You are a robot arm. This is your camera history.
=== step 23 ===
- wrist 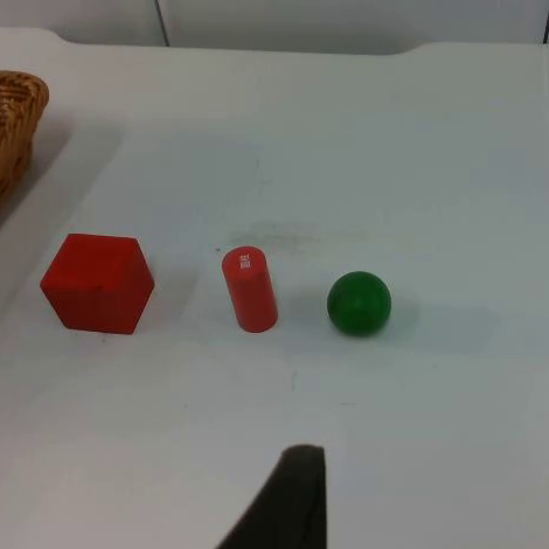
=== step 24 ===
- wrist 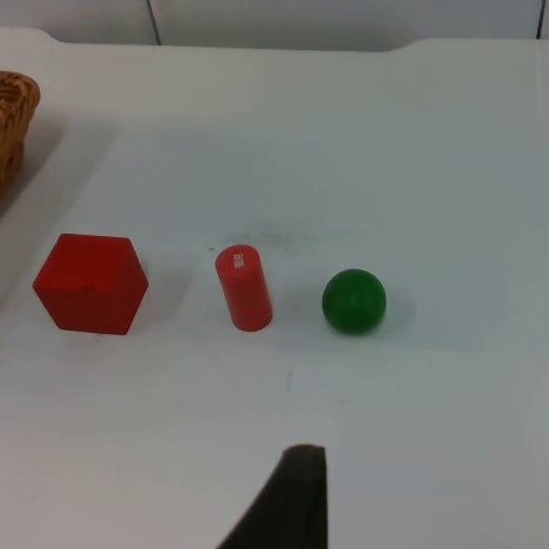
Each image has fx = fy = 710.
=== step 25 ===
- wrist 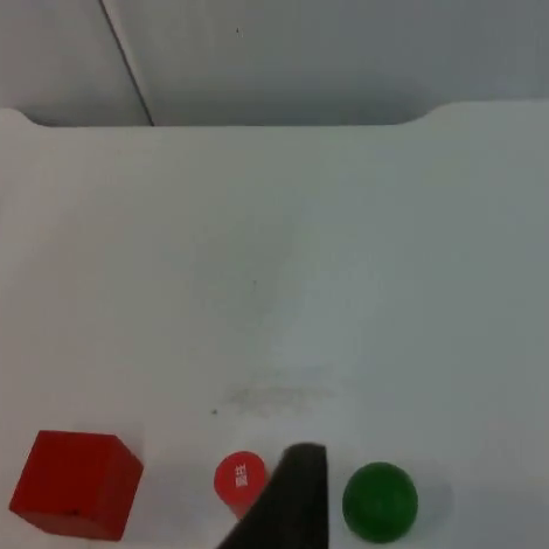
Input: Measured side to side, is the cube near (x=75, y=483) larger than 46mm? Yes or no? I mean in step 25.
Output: yes
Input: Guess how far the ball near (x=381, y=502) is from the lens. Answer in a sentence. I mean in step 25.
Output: The ball near (x=381, y=502) sits about 394mm away.
